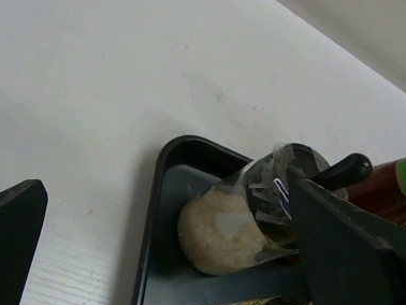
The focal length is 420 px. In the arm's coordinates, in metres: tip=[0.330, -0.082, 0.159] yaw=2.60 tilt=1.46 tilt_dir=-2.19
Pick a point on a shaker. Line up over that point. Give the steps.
Shaker: at (236, 224)
Going straight down, the gripper lands at: (44, 277)
Gap right in the image ≈ 0.094 m
Gap up in the image ≈ 0.031 m
Image right, in the arm's axes = (cos(yaw), sin(yaw)) = (cos(2.60), sin(2.60)) = (-0.857, 0.516)
Image up, in the arm's axes = (-sin(yaw), cos(yaw)) = (-0.516, -0.857)
Move = gap right × image right + gap up × image up = 0.094 × (-0.857, 0.516) + 0.031 × (-0.516, -0.857) = (-0.097, 0.022) m
Target = tip + move = (0.330, -0.082) + (-0.097, 0.022) = (0.233, -0.060) m
Length of the move = √((-0.097)² + 0.022²) = 0.099 m
Lined up before the move (within 0.02 m)? 0.099 ≥ 0.02, so no
